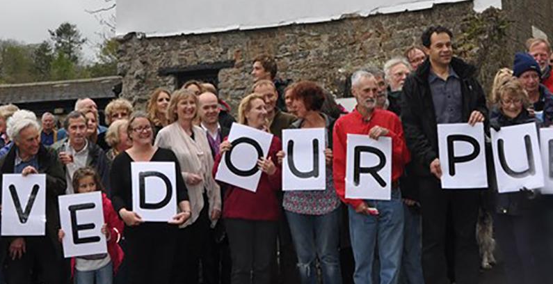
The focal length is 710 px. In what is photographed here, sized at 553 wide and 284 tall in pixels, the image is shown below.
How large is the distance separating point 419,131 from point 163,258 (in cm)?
226

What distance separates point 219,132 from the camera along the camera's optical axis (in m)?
6.39

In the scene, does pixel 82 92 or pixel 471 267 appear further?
pixel 82 92

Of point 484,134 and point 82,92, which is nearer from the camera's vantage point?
point 484,134

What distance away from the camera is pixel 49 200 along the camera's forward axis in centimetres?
580

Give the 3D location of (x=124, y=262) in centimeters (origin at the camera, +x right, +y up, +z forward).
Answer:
(-124, -98, 576)

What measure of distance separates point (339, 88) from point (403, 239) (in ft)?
21.4

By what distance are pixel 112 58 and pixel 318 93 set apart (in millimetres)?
29175

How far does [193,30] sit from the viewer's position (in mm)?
12979

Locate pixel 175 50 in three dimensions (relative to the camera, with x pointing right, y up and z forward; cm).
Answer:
(-187, 169, 1312)

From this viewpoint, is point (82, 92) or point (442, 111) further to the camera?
point (82, 92)

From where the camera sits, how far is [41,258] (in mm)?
5805

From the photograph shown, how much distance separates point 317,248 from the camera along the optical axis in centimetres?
575

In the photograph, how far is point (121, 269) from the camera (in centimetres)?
607

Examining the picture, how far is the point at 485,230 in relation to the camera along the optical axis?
6.92 m

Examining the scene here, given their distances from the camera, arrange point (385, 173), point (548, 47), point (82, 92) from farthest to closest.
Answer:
point (82, 92), point (548, 47), point (385, 173)

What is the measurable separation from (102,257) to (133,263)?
0.35m

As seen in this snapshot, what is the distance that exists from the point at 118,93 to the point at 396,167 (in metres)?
9.62

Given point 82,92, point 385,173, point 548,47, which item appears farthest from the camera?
point 82,92

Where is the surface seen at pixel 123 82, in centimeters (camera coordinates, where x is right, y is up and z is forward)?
(-293, 114, 1353)

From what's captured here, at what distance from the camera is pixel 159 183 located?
5587mm

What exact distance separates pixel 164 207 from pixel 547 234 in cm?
307

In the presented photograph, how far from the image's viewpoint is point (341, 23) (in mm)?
12149
